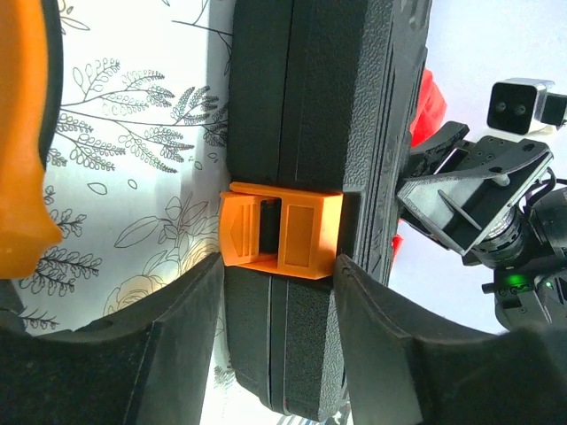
Q1. Between the spot at pixel 384,204 and the case at 267,106, which is nearer the lens?
A1. It's the case at 267,106.

Q2. Camera-to-spot at pixel 268,53 range?
A2. I'd say 13.4 cm.

Q3. Range to the spot at pixel 66,204?
A3. Depth: 10.0 cm.

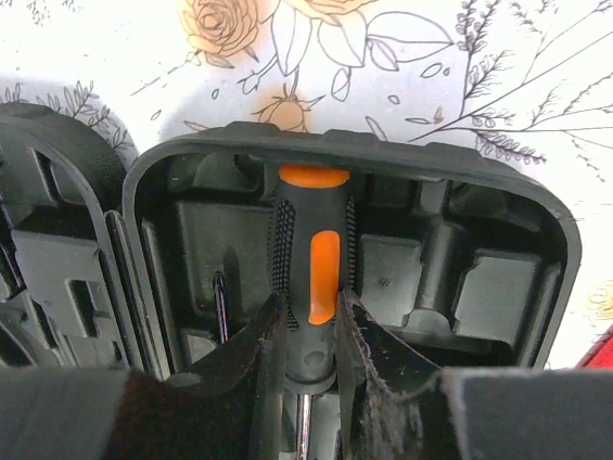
Q4. Between the spot at pixel 50,316 and the spot at pixel 303,229, which is nearer the lens?
A4. It's the spot at pixel 303,229.

Q5. Camera-to-clamped screwdriver at 311,264 range?
A5. I'd say 13.8 cm.

Q6. Range to the tool case at 344,144?
A6. Depth: 12.5 cm.

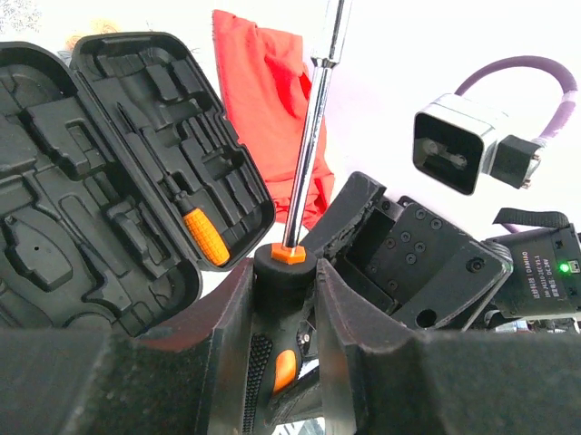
Q7. Between the spot at pixel 110,26 and the spot at pixel 508,294, which is nearer the lens?
A7. It's the spot at pixel 508,294.

Q8. Camera-to-spot at pixel 50,280 range?
A8. I'd say 25.2 cm.

Q9. Range to the black case at 92,181?
A9. Depth: 30.8 cm.

